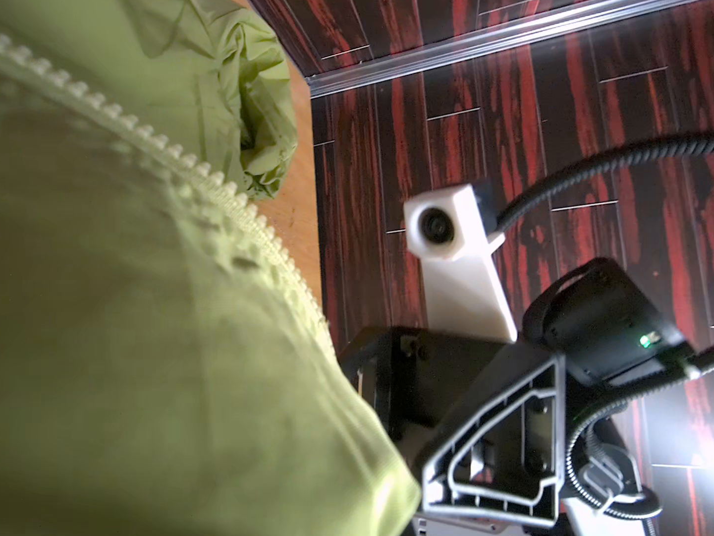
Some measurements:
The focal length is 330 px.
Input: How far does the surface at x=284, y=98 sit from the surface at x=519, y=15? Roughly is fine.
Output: about 0.53 m
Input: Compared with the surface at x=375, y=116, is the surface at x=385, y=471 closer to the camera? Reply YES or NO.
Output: YES
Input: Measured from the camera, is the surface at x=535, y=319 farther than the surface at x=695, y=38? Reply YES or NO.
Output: NO
